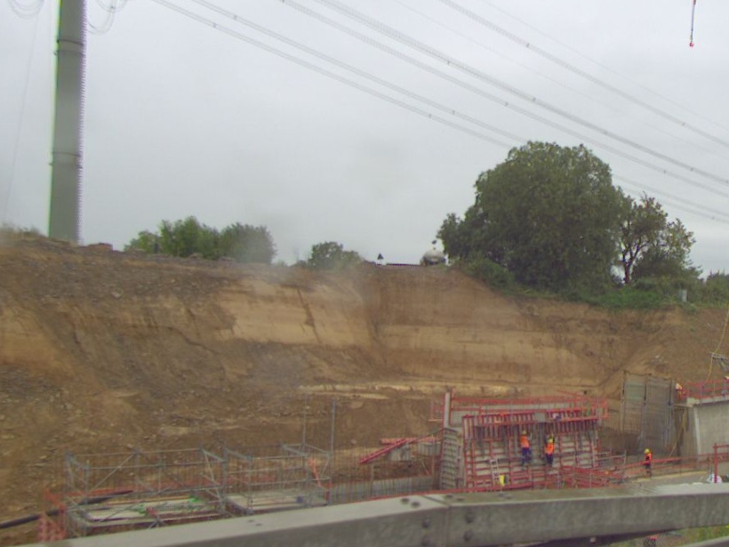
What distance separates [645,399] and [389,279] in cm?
2691

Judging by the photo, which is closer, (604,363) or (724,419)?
(724,419)

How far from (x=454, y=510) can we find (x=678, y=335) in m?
34.1

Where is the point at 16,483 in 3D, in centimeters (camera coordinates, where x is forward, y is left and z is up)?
(4381, 1653, -975)

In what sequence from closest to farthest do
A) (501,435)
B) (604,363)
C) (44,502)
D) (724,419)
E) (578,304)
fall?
(44,502)
(501,435)
(724,419)
(604,363)
(578,304)

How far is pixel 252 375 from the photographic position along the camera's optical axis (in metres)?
61.5

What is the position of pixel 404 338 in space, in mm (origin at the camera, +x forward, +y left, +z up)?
(74275, -3523, -5275)

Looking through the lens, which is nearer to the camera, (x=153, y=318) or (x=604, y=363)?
(x=153, y=318)

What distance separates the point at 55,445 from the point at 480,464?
21939 mm

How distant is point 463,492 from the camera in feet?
147

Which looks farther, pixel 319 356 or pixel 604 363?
pixel 604 363

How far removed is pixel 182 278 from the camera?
67097mm

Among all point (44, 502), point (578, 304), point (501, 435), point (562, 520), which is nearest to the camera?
point (562, 520)

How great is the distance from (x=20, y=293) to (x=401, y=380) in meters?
26.8

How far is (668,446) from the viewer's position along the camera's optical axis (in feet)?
190

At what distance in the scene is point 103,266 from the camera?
6505cm

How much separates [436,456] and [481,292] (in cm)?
3307

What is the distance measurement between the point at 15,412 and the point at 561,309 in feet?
152

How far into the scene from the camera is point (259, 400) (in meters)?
59.5

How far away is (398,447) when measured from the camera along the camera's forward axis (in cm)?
5022

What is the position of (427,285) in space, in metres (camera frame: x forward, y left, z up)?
(78.62, -5.69, -1.07)

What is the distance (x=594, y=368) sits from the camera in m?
71.2

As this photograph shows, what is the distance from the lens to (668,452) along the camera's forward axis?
57.2m
